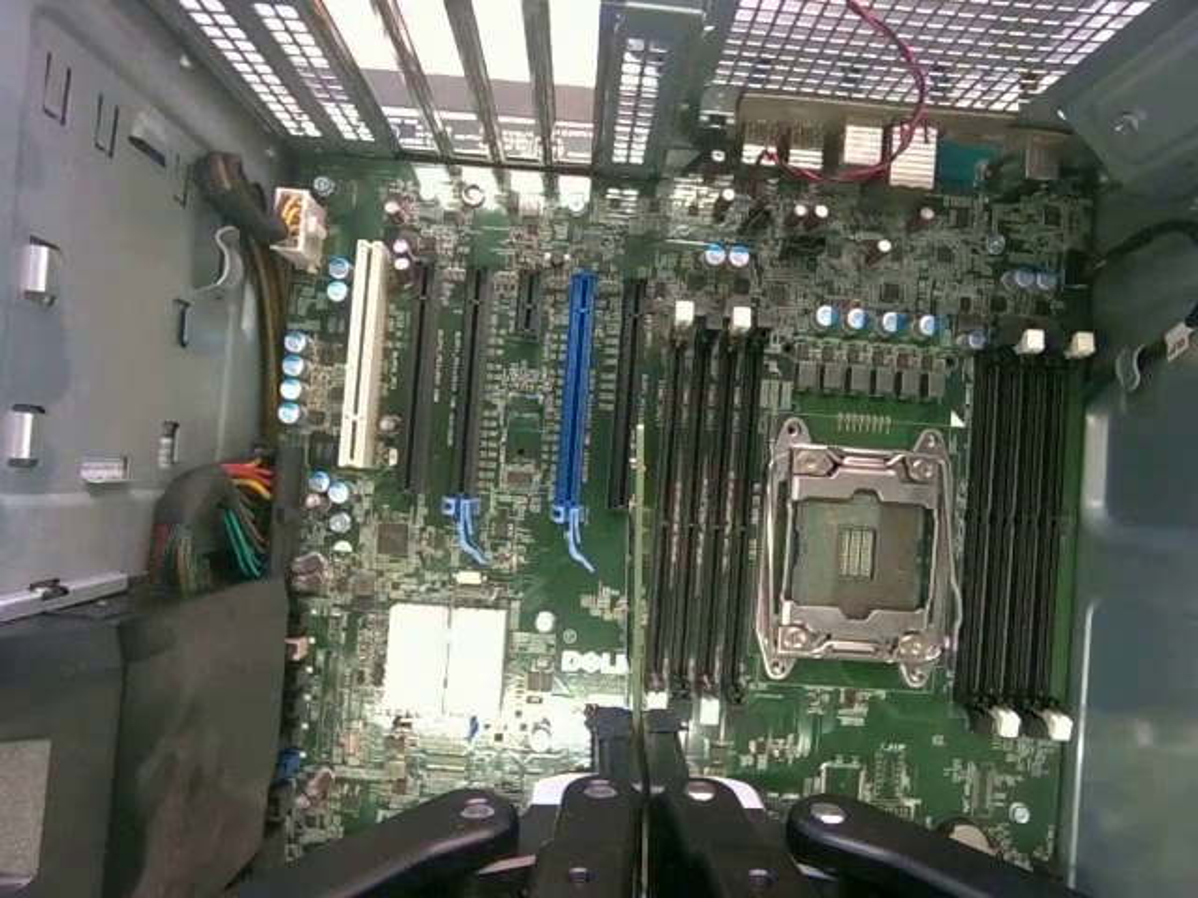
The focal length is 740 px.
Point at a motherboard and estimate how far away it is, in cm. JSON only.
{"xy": [717, 448], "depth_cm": 29.1}
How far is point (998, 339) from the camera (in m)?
0.286
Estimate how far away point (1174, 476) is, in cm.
25.6
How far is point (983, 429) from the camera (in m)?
0.293
